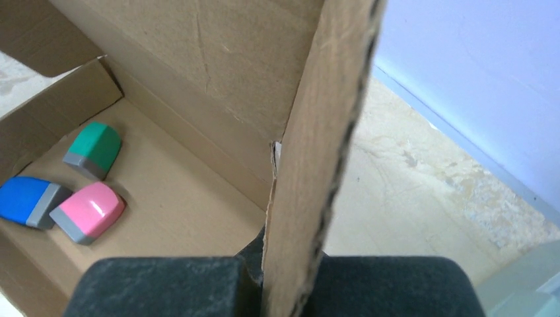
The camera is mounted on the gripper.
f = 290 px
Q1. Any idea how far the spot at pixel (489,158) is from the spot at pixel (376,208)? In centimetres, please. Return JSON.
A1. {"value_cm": 19.0}

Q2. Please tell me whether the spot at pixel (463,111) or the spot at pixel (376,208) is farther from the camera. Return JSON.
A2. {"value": "spot at pixel (463,111)"}

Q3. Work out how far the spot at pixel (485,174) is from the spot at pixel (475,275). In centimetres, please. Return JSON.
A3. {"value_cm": 13.4}

